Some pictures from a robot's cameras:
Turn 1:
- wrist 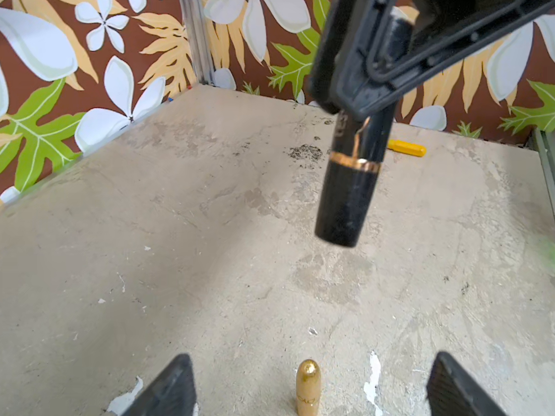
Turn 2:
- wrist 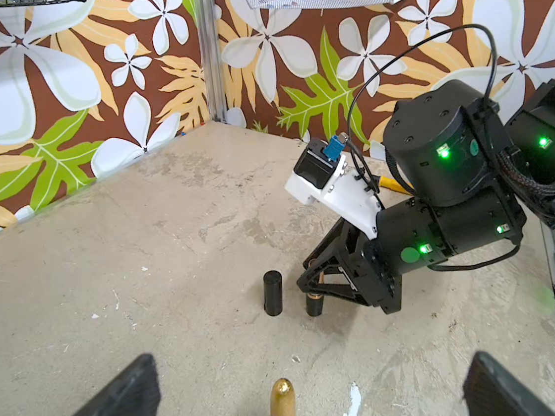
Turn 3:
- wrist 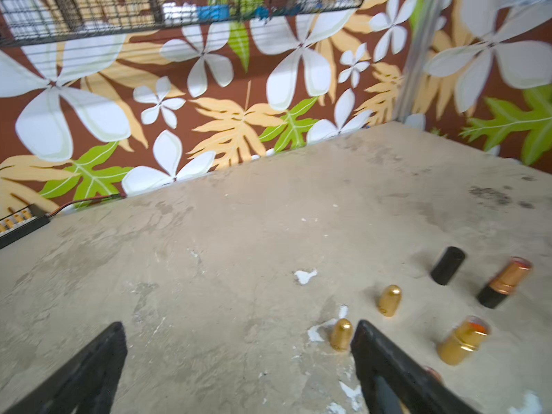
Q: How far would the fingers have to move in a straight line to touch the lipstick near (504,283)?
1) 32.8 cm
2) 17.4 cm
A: 1
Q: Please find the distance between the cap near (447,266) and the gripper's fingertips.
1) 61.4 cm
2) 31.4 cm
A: 2
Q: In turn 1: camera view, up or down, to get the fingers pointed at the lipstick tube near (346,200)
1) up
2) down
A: 1
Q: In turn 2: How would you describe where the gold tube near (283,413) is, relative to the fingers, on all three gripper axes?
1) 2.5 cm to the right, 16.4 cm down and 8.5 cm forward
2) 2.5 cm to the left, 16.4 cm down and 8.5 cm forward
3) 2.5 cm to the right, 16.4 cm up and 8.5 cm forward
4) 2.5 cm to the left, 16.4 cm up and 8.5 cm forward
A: 2
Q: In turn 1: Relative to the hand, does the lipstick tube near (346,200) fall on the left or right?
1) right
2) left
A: 1
